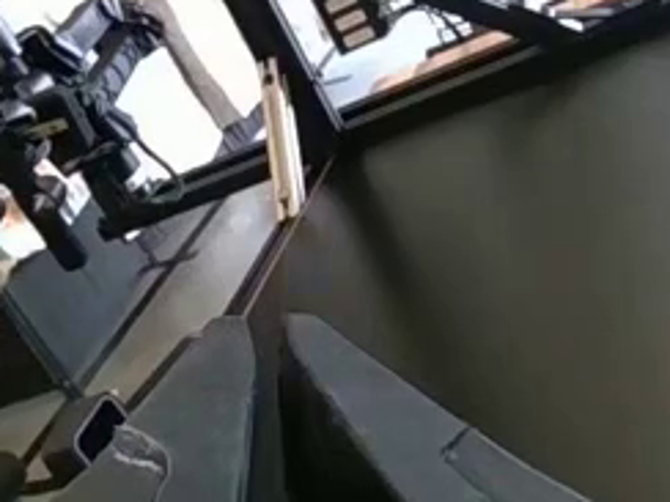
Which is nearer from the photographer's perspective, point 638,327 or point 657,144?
point 638,327

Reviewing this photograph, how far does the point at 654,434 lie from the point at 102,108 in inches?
27.17

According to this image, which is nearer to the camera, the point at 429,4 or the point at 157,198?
the point at 429,4

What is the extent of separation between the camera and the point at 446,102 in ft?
2.60

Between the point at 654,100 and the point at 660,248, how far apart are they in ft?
0.62

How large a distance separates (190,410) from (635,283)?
0.40m

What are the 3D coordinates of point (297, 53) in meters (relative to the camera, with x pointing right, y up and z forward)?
(-0.036, 0.178, 0.803)

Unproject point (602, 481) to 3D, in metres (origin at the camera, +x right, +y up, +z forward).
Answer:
(0.096, -0.084, 0.349)

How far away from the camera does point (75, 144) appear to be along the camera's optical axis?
0.82m

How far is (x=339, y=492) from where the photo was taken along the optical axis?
0.08 meters

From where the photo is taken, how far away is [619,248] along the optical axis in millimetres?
477

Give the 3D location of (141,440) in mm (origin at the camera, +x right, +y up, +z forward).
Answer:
(-16, -15, 72)

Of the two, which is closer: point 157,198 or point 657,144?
point 657,144

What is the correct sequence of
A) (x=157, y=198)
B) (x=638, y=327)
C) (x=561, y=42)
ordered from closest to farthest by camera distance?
1. (x=638, y=327)
2. (x=561, y=42)
3. (x=157, y=198)

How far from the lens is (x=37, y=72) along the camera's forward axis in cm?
82.6

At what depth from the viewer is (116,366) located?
9.931ft

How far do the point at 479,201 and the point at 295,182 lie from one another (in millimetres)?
207

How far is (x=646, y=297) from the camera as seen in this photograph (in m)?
0.43

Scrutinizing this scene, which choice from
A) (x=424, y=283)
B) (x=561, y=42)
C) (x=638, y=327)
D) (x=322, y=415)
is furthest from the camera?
(x=561, y=42)

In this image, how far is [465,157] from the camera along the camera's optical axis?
0.68m

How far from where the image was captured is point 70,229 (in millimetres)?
864

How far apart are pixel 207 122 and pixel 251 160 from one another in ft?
8.85

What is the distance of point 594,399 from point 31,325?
2721 millimetres
